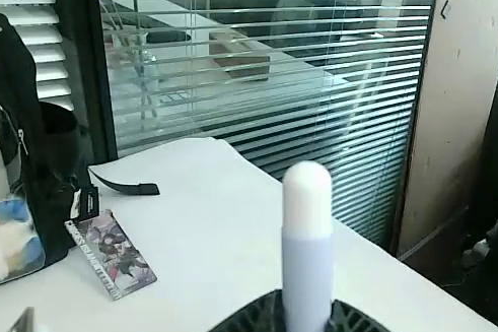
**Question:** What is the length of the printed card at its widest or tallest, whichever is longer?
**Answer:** 7.9 cm

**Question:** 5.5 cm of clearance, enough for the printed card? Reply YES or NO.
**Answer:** YES

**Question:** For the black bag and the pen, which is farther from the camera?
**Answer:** the black bag

